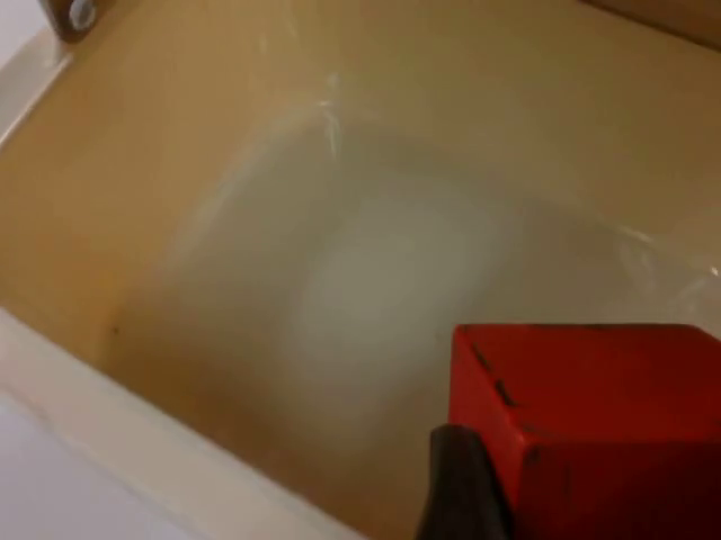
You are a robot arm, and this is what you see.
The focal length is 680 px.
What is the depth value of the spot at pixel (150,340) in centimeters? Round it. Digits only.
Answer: 36
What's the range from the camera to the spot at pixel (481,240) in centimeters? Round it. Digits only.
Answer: 38
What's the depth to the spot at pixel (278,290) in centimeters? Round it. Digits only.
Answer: 37
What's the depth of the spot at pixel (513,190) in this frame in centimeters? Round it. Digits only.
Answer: 40
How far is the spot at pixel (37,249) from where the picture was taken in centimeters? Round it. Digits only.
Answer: 30
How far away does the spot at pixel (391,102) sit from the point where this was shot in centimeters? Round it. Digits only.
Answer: 41
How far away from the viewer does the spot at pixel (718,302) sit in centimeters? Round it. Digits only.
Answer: 36
